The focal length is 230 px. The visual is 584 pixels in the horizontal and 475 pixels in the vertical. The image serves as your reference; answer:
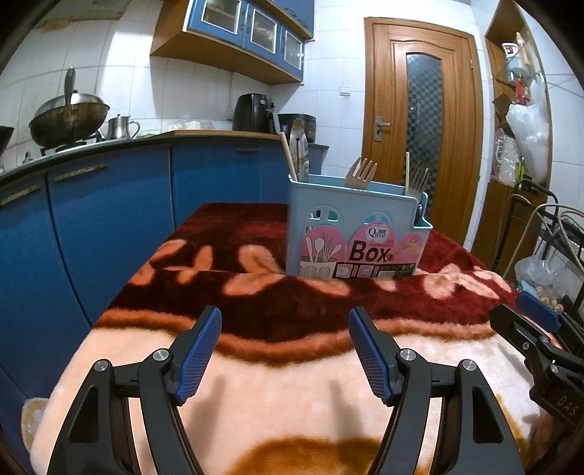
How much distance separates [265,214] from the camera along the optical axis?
0.473 meters

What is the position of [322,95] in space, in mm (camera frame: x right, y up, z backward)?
(259, 1140, -1366)

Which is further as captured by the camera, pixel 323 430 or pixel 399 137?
pixel 399 137

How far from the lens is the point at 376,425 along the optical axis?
101 millimetres

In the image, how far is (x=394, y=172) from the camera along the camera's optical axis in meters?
1.351

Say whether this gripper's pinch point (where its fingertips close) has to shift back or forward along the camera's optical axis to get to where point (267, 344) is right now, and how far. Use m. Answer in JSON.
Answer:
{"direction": "forward", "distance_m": 0.036}

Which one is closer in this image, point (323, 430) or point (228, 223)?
point (323, 430)

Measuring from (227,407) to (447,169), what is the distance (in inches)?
64.38

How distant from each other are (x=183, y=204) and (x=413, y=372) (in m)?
0.734

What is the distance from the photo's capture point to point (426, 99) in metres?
1.033

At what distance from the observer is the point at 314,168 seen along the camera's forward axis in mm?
1469

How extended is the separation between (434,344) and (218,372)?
0.182 m

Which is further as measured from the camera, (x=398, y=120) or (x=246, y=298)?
(x=398, y=120)

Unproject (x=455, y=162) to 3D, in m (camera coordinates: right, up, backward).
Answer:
(1.109, 0.577, -1.097)

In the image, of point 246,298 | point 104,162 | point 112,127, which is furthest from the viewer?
point 112,127

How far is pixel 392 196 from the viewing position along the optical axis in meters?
0.218

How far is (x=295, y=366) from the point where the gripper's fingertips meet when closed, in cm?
5.3

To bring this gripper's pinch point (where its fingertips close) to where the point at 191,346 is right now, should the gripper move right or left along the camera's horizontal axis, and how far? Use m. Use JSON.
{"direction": "left", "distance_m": 0.038}

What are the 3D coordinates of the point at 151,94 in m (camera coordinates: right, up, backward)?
(-0.675, 0.774, -0.772)

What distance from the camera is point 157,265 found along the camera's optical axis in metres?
0.276

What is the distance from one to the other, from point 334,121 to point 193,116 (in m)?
0.966

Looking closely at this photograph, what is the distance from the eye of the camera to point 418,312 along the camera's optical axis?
0.198m

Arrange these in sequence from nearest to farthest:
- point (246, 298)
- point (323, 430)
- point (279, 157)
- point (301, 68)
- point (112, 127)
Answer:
1. point (323, 430)
2. point (246, 298)
3. point (112, 127)
4. point (279, 157)
5. point (301, 68)

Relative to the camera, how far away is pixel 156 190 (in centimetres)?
55.6

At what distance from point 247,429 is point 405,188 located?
320 millimetres

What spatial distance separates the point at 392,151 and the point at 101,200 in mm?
1576

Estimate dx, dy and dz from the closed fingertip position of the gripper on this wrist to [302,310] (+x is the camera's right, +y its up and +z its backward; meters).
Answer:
(0.014, -0.021, -0.073)
